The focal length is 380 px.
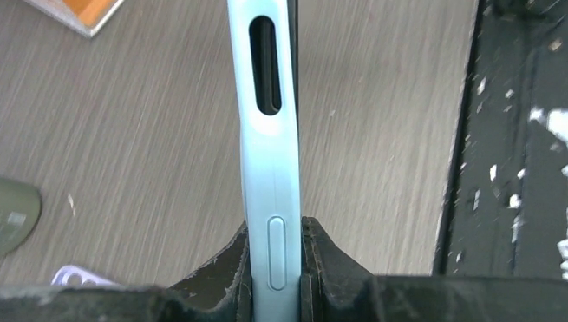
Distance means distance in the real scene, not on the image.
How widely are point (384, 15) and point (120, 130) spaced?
1.060 ft

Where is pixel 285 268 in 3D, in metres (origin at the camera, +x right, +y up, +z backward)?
(0.000, -0.024, -0.084)

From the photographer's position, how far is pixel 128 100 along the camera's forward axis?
0.428 meters

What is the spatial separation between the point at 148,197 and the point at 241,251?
0.321 meters

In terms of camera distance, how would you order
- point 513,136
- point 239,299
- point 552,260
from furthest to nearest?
point 513,136, point 552,260, point 239,299

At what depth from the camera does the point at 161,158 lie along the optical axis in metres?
0.405

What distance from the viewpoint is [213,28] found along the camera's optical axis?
444 millimetres

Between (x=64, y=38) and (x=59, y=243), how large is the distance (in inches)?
9.65

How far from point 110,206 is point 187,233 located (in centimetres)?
9.0

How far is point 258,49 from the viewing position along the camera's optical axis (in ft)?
0.252

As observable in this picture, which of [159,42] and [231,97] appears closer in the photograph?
[231,97]

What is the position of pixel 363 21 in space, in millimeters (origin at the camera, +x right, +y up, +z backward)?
(91, 158, -429)

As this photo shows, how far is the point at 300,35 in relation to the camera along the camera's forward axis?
0.432 metres

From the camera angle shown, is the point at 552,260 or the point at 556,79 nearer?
the point at 552,260

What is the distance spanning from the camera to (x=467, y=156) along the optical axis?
1.231 feet

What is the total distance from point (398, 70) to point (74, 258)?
1.294ft

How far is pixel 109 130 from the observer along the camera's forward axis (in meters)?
0.419

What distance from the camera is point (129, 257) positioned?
0.378 m

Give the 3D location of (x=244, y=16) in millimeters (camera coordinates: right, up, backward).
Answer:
(-8, 29, -76)

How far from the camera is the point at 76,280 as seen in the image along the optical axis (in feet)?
1.226

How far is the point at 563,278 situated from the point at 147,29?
0.509 m

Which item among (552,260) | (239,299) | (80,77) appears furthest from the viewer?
(80,77)

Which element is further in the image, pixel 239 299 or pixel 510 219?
pixel 510 219
